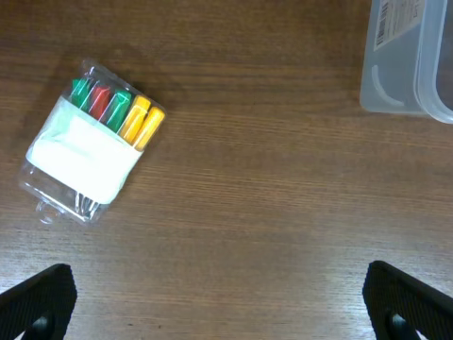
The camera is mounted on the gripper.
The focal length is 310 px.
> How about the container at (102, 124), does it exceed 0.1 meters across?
no
